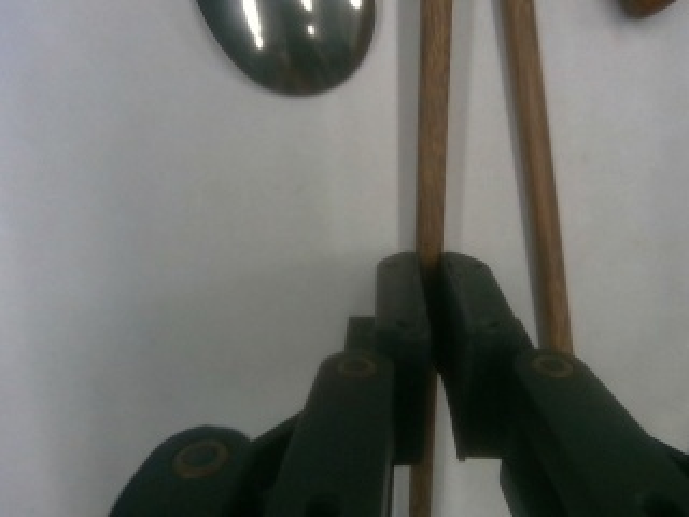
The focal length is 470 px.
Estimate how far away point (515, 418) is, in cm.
6.5
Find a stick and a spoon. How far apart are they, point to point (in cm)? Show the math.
Stick: pixel (554, 319), depth: about 11.5 cm
Spoon: pixel (293, 42), depth: about 10.4 cm
Gap across the image: about 8.9 cm
Depth gap = 11.5 - 10.4 = 1.1 cm
Total distance = sqrt(gap across the image^2 + depth gap^2) = sqrt(8.9^2 + 1.1^2) = 9.0 cm
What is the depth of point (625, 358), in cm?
12.0
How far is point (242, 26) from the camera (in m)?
0.103
